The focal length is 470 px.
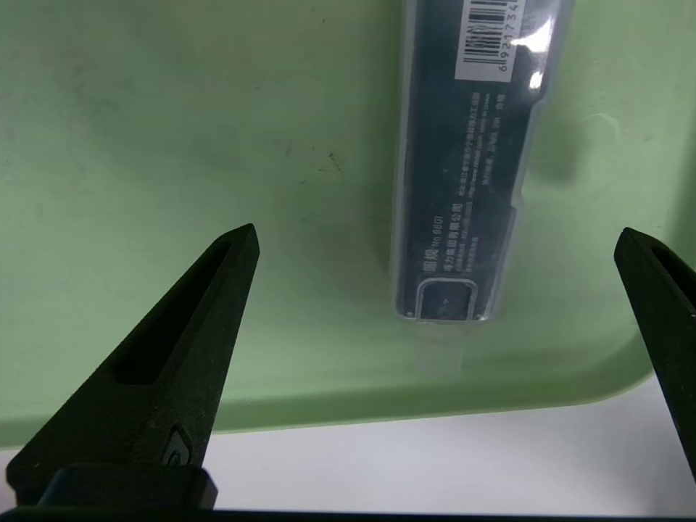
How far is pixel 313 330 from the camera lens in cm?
18.5

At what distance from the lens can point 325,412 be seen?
0.686 ft

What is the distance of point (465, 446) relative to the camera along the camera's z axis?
231mm

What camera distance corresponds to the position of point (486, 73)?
0.343 ft

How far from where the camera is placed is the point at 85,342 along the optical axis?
20.0 centimetres

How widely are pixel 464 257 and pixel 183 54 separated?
3.69 inches

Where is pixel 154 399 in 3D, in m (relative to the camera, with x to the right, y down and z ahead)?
(-0.029, 0.021, 0.073)

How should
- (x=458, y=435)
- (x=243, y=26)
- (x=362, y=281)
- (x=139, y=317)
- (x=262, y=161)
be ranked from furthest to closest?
(x=458, y=435), (x=139, y=317), (x=362, y=281), (x=262, y=161), (x=243, y=26)

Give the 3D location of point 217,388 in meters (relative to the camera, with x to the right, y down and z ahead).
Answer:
(-0.026, 0.025, 0.097)

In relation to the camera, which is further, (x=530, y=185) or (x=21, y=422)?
(x=21, y=422)

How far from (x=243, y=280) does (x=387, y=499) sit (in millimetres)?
213

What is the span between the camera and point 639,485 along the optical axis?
24.4 cm

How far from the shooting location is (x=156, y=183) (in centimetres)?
15.0

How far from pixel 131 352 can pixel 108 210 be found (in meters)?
0.09

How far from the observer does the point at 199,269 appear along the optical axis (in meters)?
0.10

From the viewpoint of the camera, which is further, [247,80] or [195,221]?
[195,221]

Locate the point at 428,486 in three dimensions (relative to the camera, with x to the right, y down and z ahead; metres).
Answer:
(0.046, 0.126, 0.258)

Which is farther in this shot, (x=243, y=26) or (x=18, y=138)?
(x=18, y=138)

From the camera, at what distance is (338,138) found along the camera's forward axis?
13.5 cm

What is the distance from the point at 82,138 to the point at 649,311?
0.512 ft

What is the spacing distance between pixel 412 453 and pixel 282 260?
0.442 ft

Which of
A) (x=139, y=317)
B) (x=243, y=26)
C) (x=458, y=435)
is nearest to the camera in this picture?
(x=243, y=26)
